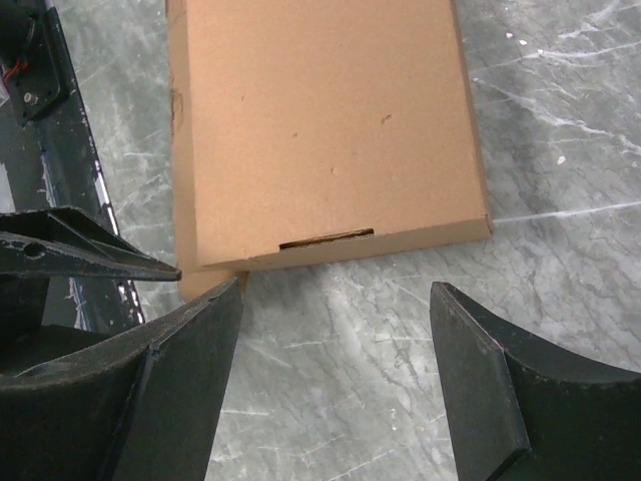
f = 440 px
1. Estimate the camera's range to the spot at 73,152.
45.4 centimeters
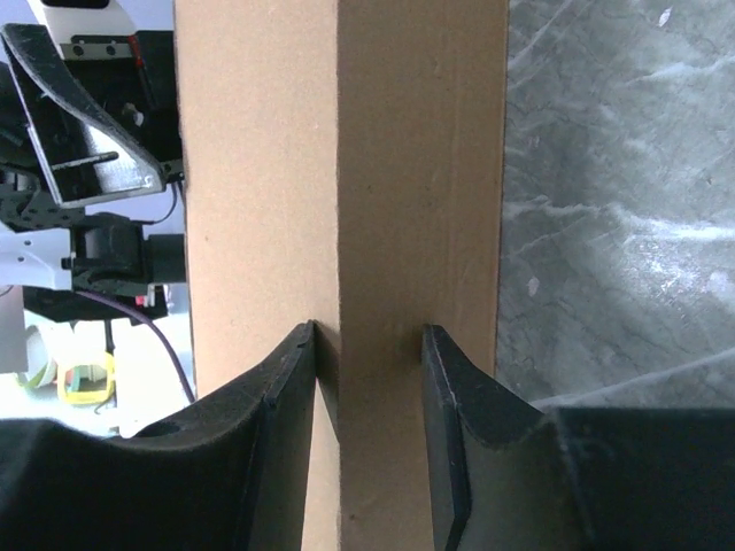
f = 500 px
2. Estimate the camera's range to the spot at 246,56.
19.0 centimeters
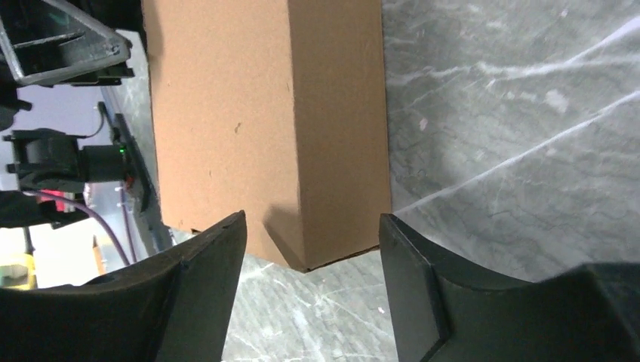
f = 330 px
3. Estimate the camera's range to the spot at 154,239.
49.7 centimeters
